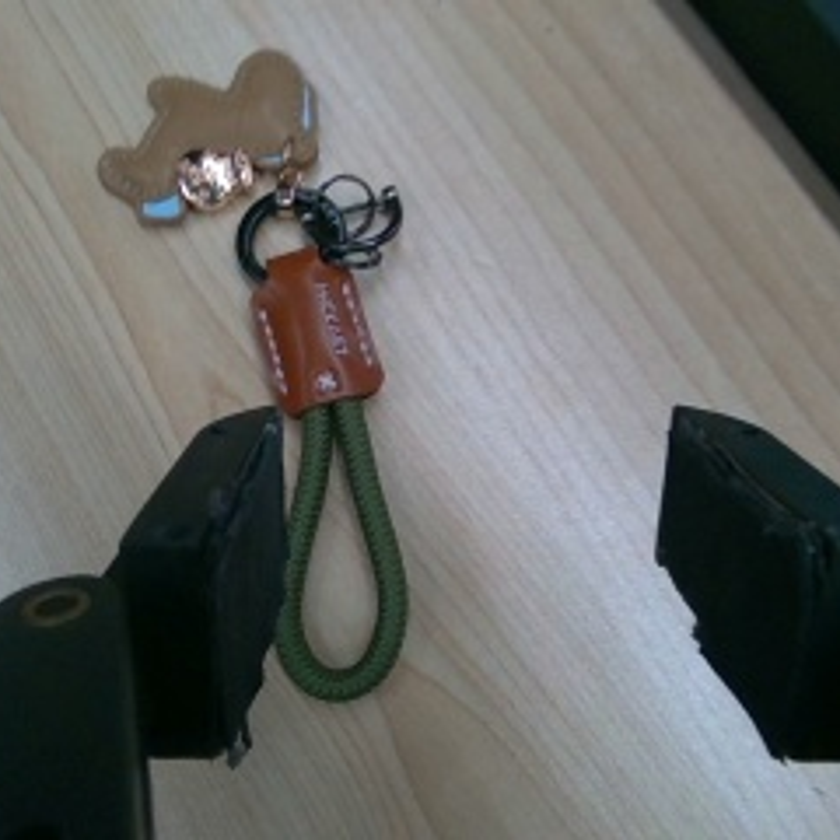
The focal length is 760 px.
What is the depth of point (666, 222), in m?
0.198
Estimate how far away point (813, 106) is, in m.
0.193
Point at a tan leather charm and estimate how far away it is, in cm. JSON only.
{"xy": [323, 369], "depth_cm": 17.5}
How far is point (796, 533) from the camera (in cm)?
7.1
